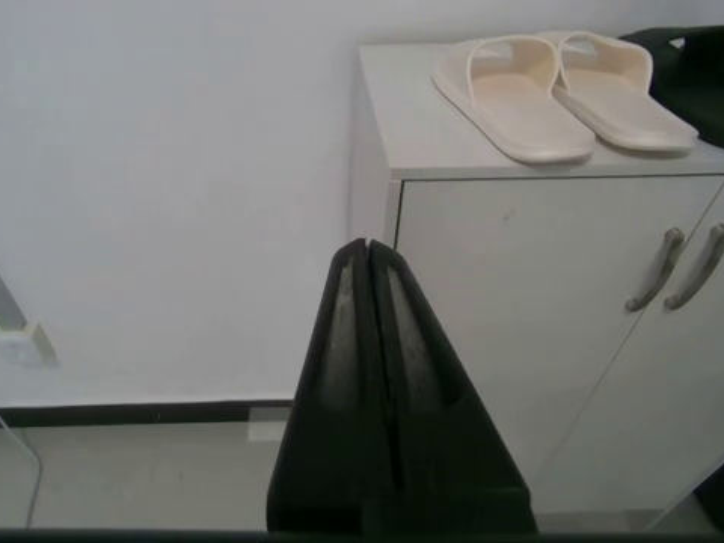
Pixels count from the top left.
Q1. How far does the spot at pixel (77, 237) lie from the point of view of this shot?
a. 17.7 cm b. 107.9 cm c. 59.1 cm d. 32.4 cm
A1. c

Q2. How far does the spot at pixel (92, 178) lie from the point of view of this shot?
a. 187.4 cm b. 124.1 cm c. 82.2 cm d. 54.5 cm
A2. d

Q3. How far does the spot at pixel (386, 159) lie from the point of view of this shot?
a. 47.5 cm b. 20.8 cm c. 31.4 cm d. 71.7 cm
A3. c

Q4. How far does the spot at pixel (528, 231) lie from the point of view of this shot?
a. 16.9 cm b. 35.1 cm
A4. b

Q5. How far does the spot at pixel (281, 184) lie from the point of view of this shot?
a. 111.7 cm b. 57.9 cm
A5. b

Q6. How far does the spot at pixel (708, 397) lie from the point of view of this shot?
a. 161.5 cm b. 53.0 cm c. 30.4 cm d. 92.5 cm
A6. b

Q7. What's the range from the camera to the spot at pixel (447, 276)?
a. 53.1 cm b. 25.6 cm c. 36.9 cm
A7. c

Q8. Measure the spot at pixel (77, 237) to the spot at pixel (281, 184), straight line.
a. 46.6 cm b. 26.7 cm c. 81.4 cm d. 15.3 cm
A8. b

